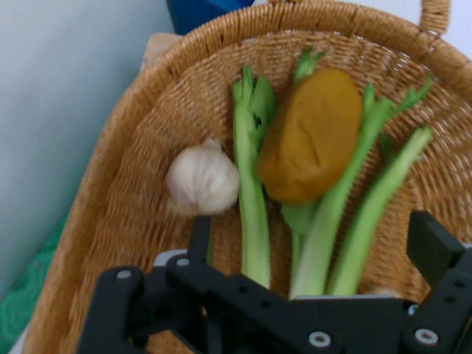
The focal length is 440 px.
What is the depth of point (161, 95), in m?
0.297
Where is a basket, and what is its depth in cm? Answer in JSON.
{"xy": [178, 105], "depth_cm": 31.6}
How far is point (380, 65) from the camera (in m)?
0.312
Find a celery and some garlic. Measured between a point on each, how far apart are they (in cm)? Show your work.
Celery: pixel (343, 284), depth ≈ 28.5 cm
Garlic: pixel (202, 178), depth ≈ 29.4 cm
Gap across the image ≈ 11.3 cm
Depth gap = 29.4 - 28.5 = 0.9 cm
Distance = sqrt(gap across the image^2 + depth gap^2) = sqrt(11.3^2 + 0.9^2) = 11.3 cm
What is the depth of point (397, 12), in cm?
38.0
